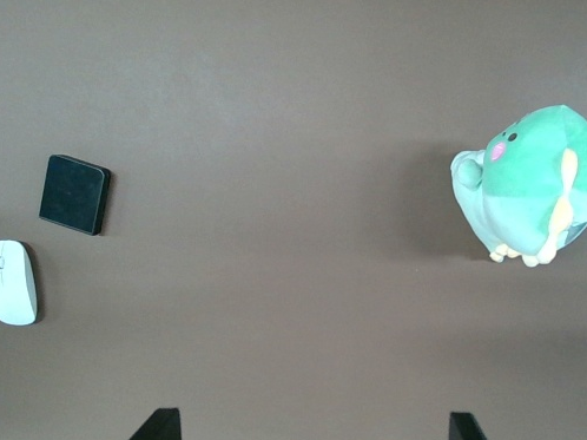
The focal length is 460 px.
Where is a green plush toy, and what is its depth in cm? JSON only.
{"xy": [528, 192], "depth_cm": 37.0}
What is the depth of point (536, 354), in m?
0.571
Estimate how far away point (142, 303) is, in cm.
59.2
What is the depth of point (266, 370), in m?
0.598
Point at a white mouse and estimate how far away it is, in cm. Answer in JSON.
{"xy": [7, 269], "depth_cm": 57.4}
